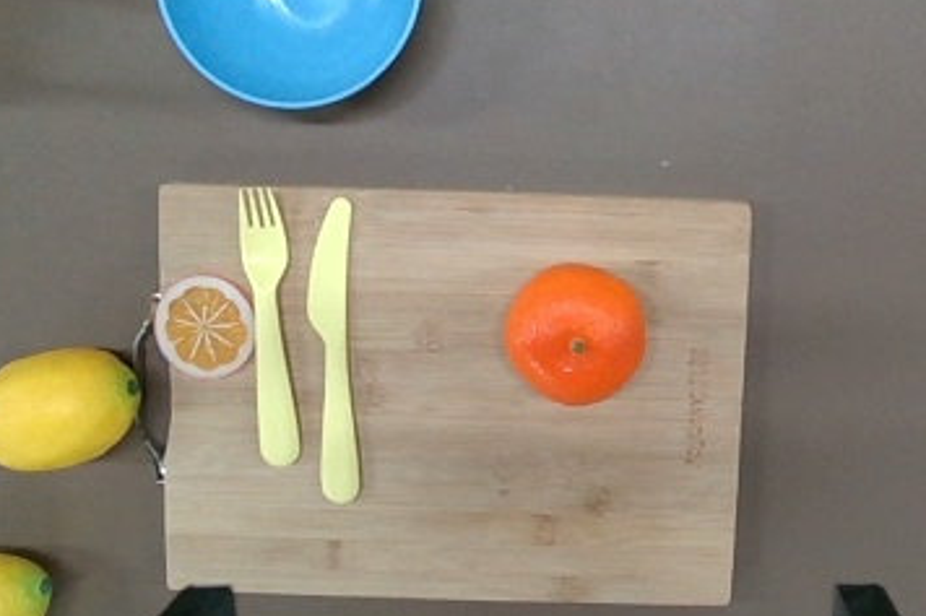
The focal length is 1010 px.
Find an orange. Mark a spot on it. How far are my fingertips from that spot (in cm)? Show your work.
Where the fingertips would meet: pixel (538, 607), depth ≈ 16.4 cm
Orange: pixel (578, 318), depth ≈ 51.2 cm
Forward = object depth - fingertip depth = 51.2 - 16.4 = 34.8 cm
Right of the fingertips ≈ -0.1 cm
Down from the fingertips ≈ -1.6 cm
Straight-line distance = sqrt(forward^2 + right^2 + down^2) = sqrt(34.8^2 + (-0.1)^2 + (-1.6)^2) = 34.8 cm
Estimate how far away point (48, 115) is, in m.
0.56
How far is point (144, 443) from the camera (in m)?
0.58
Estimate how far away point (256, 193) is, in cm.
55.2
